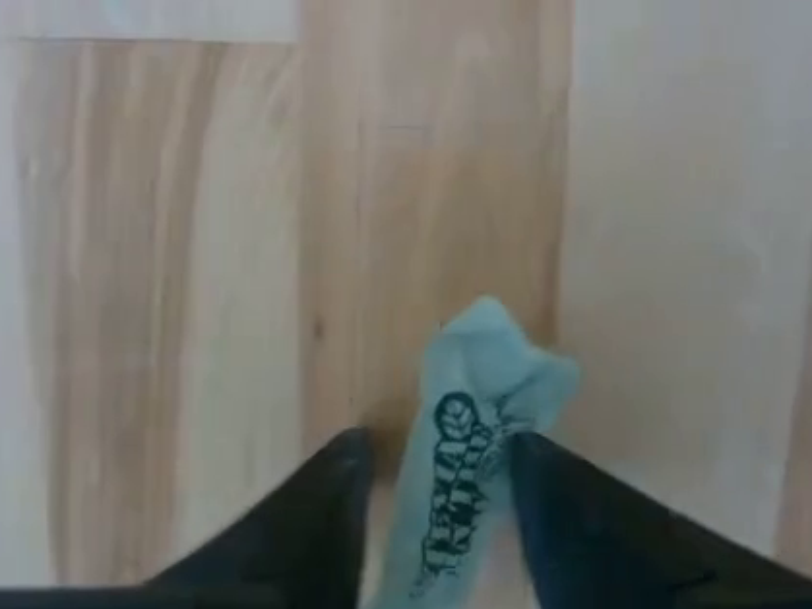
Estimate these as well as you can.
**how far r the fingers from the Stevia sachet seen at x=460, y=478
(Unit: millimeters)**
Looks like 14 millimeters.

